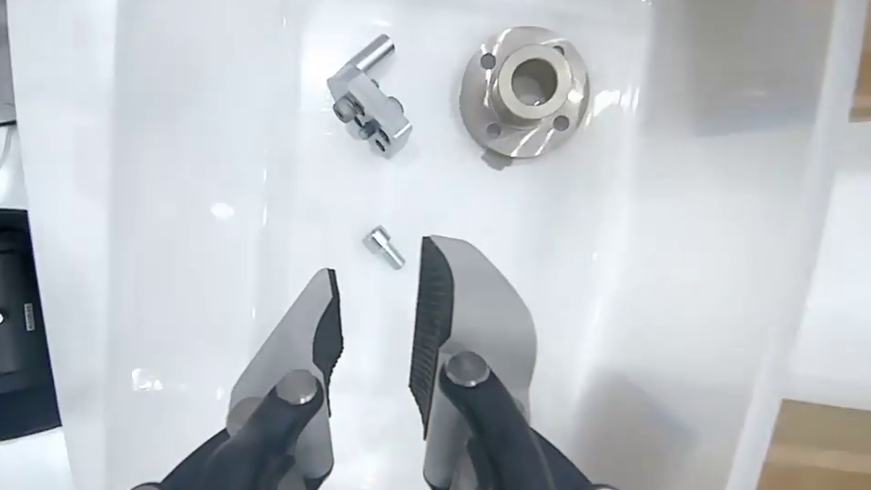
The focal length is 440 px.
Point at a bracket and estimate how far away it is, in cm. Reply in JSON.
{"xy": [369, 102], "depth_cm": 19.6}
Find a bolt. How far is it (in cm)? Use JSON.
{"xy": [383, 248], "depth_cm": 21.5}
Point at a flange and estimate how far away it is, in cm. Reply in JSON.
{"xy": [523, 93], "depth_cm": 19.4}
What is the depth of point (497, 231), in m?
0.21
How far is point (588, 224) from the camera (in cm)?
21.1
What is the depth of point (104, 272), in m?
0.22
